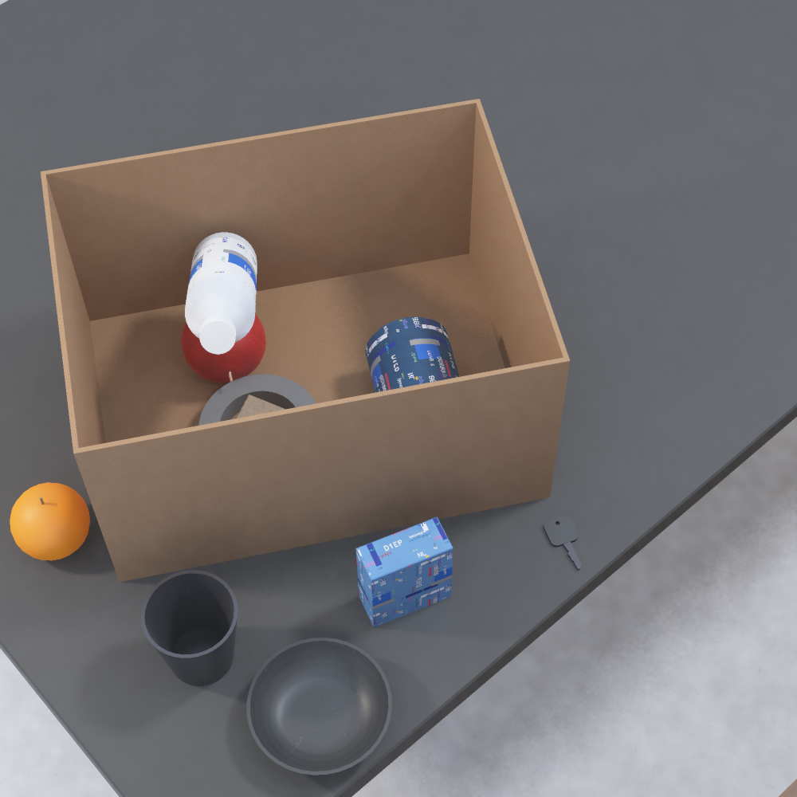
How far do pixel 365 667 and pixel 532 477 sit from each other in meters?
0.230

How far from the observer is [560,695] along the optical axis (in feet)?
7.009

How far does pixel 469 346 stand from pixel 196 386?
27.1 centimetres

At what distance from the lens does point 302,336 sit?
1.506 metres

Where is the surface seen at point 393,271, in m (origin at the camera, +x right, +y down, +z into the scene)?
(-0.005, -0.130, 1.551)

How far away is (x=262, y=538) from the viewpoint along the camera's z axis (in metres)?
1.352

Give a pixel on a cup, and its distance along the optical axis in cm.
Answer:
(192, 625), 132.5 cm

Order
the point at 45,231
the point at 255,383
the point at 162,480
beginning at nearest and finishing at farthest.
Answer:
the point at 162,480
the point at 255,383
the point at 45,231

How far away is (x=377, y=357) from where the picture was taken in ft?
4.640

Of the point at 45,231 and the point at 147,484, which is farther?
the point at 45,231

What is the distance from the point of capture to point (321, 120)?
1.673m

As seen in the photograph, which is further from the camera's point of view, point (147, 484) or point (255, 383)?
point (255, 383)

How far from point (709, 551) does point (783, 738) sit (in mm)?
300

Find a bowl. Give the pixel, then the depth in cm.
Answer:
[319, 706], 128.9 cm

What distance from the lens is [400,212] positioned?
1485 millimetres

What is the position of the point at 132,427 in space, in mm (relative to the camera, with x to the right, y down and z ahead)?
(-254, 28, 1449)

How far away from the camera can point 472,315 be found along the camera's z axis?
4.983 ft

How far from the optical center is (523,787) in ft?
6.770

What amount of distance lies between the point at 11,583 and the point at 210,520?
0.203 m
